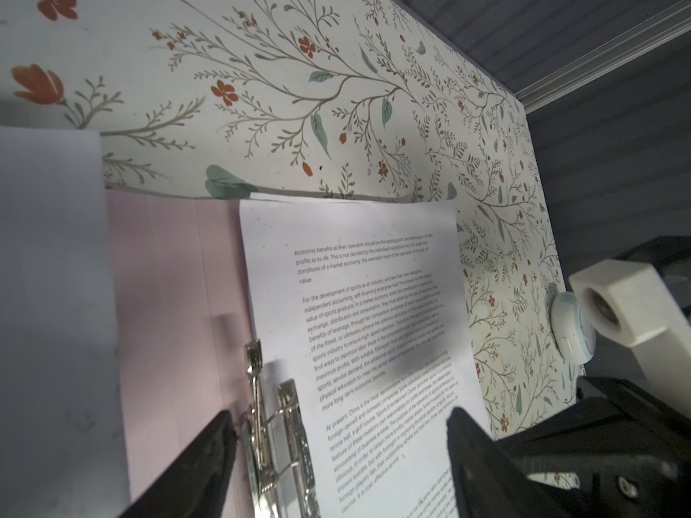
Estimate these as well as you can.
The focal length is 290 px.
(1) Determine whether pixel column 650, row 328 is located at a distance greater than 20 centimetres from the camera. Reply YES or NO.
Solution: NO
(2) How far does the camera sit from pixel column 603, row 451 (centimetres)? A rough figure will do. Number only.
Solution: 13
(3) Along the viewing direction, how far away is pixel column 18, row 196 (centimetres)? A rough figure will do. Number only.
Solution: 9
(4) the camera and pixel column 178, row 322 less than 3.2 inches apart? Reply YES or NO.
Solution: NO
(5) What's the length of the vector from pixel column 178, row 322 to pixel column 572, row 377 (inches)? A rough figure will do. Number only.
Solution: 24
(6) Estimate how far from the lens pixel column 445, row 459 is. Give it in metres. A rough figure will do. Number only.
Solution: 0.24
